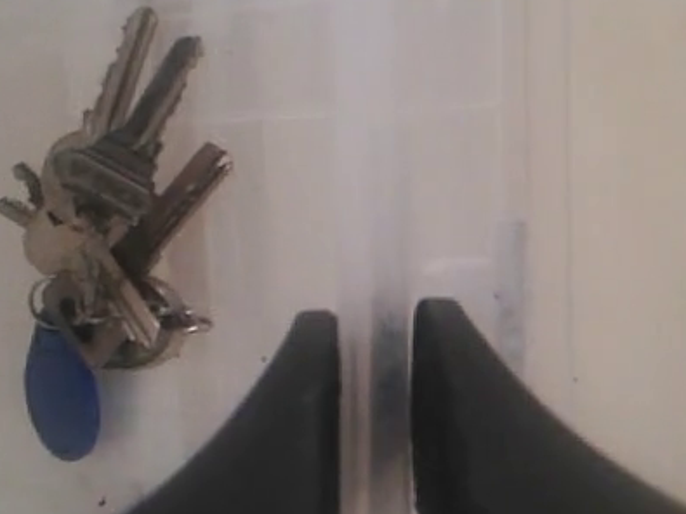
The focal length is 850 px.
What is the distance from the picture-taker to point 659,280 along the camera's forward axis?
0.293 m

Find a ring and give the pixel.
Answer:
(106,230)

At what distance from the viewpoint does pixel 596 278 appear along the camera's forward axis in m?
0.305

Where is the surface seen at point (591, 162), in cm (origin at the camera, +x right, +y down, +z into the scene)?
(8.9, -3.4, 30.2)

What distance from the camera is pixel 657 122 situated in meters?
0.288

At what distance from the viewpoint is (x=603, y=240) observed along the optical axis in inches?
11.90

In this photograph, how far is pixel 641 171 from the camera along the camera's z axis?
29.2 centimetres

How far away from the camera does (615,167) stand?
297mm

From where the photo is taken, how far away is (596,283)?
0.305 metres

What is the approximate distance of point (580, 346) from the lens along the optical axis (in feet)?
1.022

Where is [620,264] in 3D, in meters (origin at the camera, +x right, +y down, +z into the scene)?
(0.098, 0.003, 0.300)

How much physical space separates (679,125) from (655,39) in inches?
1.22
